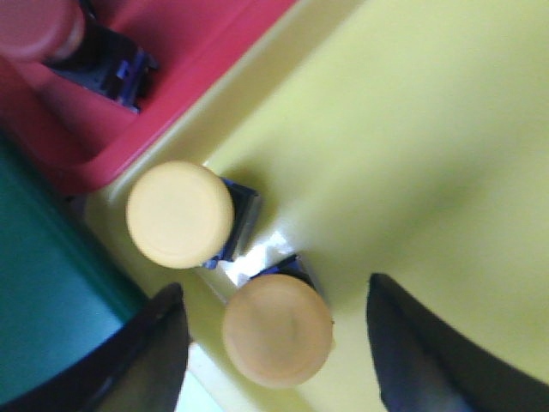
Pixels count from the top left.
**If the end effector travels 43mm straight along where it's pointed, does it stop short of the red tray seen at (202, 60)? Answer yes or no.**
Yes

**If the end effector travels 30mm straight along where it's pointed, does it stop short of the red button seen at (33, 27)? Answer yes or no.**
Yes

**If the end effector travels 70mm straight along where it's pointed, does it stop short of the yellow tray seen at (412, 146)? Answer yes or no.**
Yes

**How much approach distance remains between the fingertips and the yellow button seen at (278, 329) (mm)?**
15mm

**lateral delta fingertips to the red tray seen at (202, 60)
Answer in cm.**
3.4cm to the left

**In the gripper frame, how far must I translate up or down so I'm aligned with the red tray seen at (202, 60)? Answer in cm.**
6.2cm up

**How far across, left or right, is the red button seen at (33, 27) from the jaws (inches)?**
3.5in to the left

